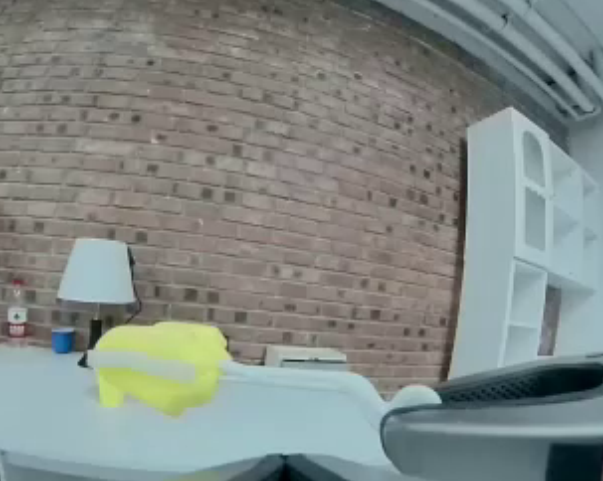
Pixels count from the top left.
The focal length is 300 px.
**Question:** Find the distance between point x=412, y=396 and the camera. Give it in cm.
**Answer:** I'd say 10.7 centimeters.

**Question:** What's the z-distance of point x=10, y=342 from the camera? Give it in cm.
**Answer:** Estimated at 67.3 centimeters.

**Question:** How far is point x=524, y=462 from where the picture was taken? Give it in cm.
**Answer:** Roughly 6.2 centimeters from the viewpoint.

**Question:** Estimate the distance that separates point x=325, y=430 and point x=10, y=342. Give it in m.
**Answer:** I'd say 0.993 meters.

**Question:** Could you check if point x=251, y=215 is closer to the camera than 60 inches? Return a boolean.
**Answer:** True

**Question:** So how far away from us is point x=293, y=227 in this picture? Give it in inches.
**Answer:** About 43.1 inches.

